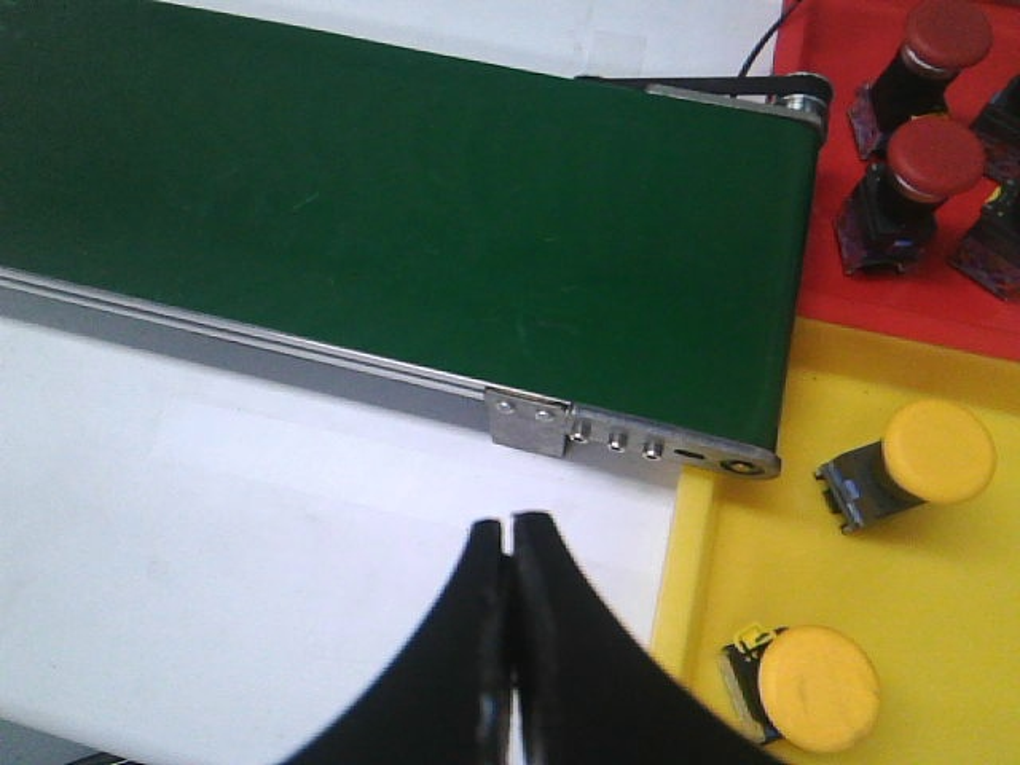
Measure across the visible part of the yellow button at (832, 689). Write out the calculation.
Physical span ≈ 3.7 cm
Edges: (759, 689), (877, 689)
Span in pixels = 877 - 759 = 118 px
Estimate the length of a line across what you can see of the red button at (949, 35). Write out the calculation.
Physical span ≈ 3.6 cm
Edges: (906, 35), (990, 35)
Span in pixels = 990 - 906 = 84 px
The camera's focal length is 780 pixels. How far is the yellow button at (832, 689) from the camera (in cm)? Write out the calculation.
Distance from the camera = focal length · physical span / span in pixels = 780 · 3.7 / 118 = 24.5 cm
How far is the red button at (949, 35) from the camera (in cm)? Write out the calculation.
Distance from the camera = focal length · physical span / span in pixels = 780 · 3.6 / 84 = 33.4 cm
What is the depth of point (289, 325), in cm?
31.2
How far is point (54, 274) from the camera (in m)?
0.323
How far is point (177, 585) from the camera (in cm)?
34.5
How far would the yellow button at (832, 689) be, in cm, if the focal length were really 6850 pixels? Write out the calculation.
Distance from the camera = focal length · physical span / span in pixels = 6850 · 3.7 / 118 = 214.8 cm
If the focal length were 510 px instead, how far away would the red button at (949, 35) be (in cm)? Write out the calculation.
Distance from the camera = focal length · physical span / span in pixels = 510 · 3.6 / 84 = 21.9 cm
